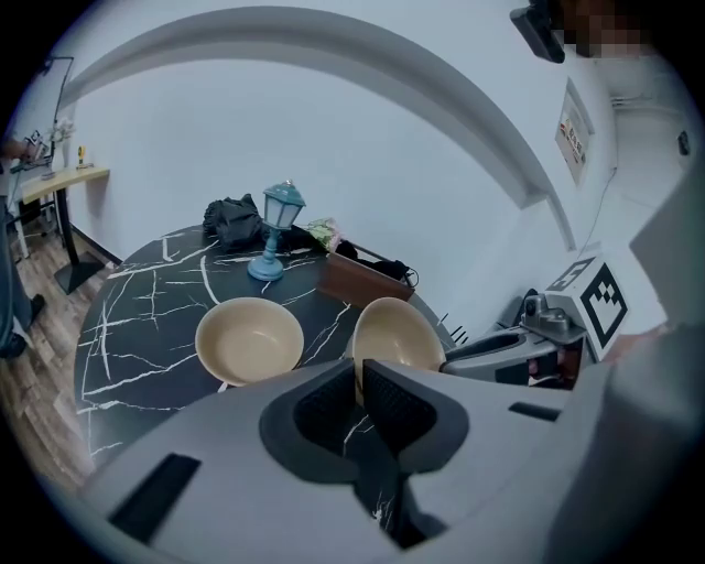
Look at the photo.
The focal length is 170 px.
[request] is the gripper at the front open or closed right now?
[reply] it looks closed, or very nearly so.
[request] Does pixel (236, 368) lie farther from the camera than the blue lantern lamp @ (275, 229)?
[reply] no
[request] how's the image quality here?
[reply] fairly clear, with strong fisheye distortion and dark corners
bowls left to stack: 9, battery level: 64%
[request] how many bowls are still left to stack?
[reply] 9 bowls
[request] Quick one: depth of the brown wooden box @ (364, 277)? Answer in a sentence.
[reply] From the viewpoint of this photo, the brown wooden box @ (364, 277) is 33.6 cm away.
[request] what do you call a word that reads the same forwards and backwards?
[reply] a palindrome
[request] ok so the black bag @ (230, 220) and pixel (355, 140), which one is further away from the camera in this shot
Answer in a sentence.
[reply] Of the two, the black bag @ (230, 220) and pixel (355, 140), the farther is pixel (355, 140).
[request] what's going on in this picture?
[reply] a fisheye view from a gripper shows a dark marbled table with two beige bowls, a blue lantern, a brown box and another gripper off to the right.
